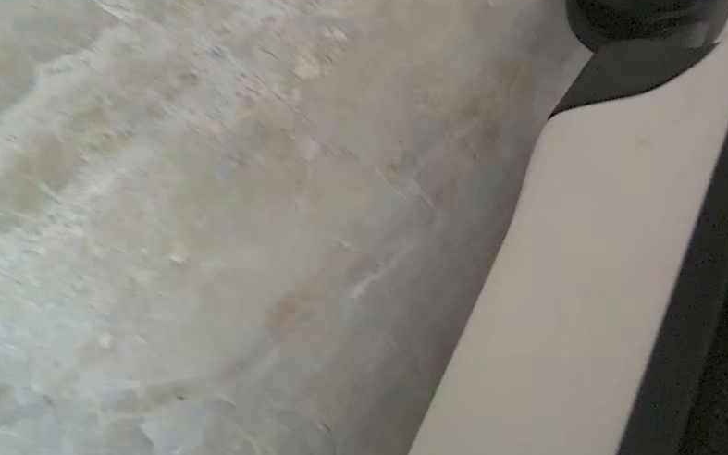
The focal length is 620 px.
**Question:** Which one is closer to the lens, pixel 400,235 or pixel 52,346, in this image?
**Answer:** pixel 52,346

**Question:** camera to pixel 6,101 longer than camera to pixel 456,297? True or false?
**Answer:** false

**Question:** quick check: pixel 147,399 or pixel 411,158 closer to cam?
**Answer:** pixel 147,399

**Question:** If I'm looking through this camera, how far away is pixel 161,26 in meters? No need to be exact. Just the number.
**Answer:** 0.19

